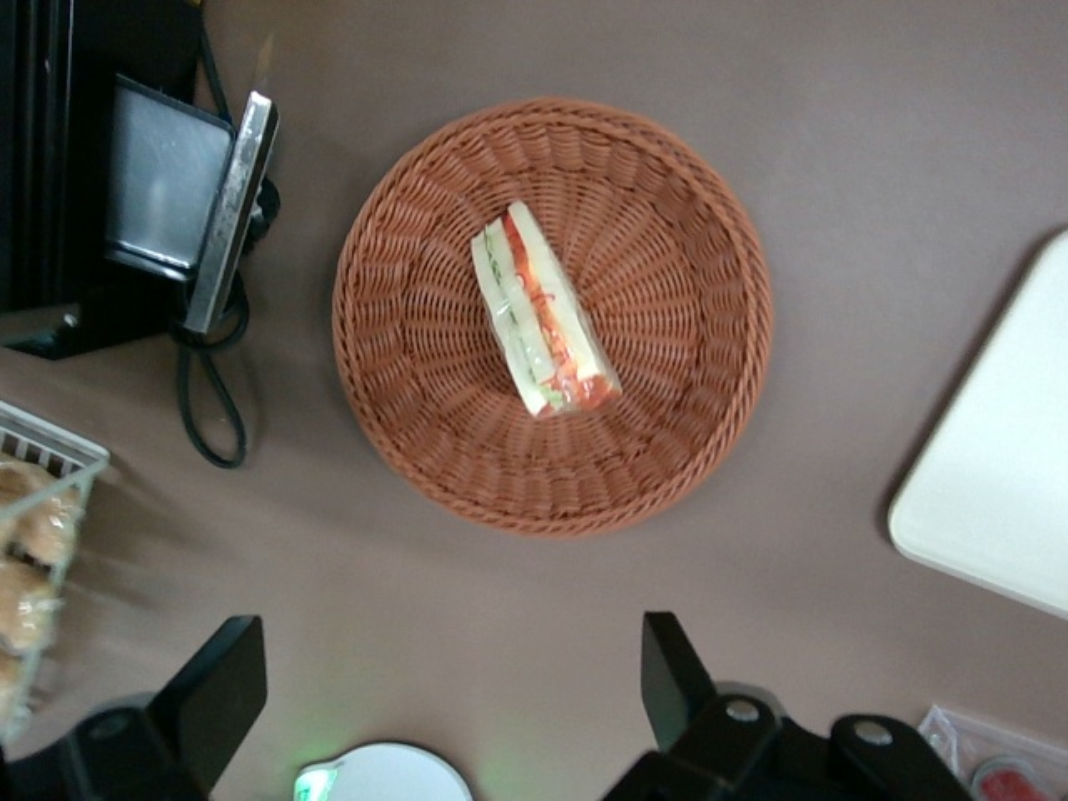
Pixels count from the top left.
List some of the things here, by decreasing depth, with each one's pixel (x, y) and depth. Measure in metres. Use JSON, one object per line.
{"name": "clear plastic container", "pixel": [965, 743], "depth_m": 0.557}
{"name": "white plastic basket", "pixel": [74, 461], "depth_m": 0.524}
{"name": "wrapped bread roll", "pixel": [47, 531], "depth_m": 0.505}
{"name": "white tray", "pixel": [985, 503], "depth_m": 0.494}
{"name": "brown wicker basket", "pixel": [666, 262], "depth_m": 0.450}
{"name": "wrapped sandwich", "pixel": [556, 362], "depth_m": 0.366}

